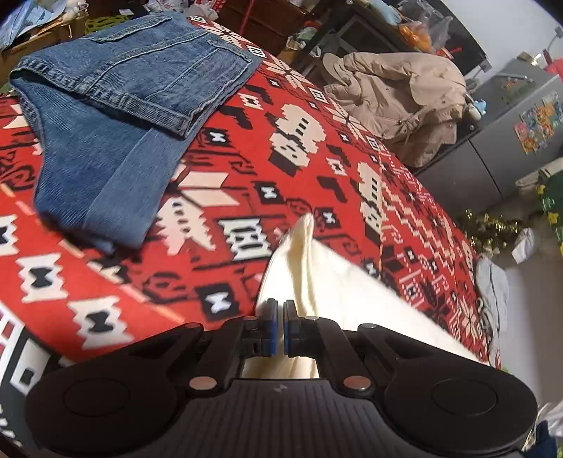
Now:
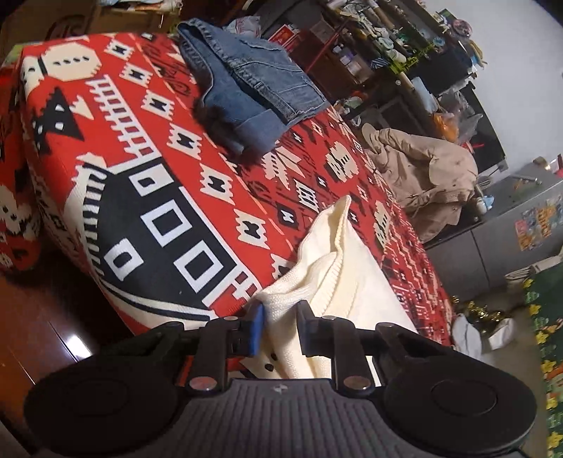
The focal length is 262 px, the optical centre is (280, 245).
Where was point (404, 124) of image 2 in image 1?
[370, 41]
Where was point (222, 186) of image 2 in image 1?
[107, 320]
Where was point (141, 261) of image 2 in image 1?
out of view
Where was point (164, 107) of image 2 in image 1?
[5, 235]
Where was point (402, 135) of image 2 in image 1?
[370, 57]
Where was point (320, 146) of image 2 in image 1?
[259, 127]
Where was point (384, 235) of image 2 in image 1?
[377, 212]
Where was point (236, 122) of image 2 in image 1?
[77, 222]
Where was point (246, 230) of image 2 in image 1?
hidden
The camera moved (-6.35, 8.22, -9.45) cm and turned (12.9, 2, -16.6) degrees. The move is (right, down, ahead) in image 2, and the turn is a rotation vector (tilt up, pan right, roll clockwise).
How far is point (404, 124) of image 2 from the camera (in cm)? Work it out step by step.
In image 1: (370, 41)
Lens distortion: too large to triangulate
Depth ≈ 151.1 cm
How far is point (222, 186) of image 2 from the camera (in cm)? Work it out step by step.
In image 1: (107, 320)
Lens distortion: too large to triangulate
Depth ≈ 19.8 cm
